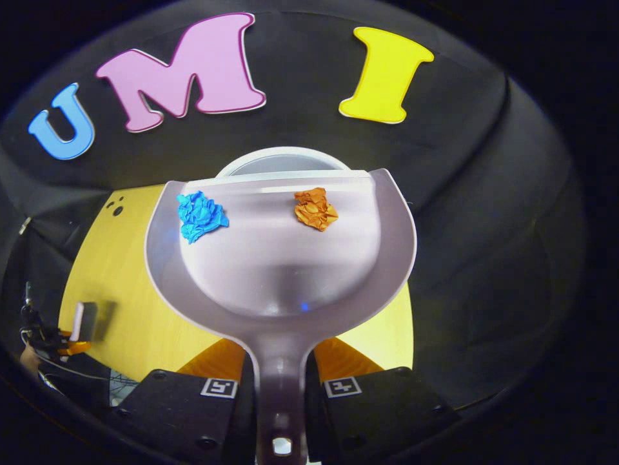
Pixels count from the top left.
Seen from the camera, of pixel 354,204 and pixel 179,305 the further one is pixel 354,204.
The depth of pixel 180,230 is 15.6 cm.
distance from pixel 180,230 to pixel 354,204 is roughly 15.7 cm
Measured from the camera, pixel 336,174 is 18.1 cm away.
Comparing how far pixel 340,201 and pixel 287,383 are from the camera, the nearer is pixel 287,383.
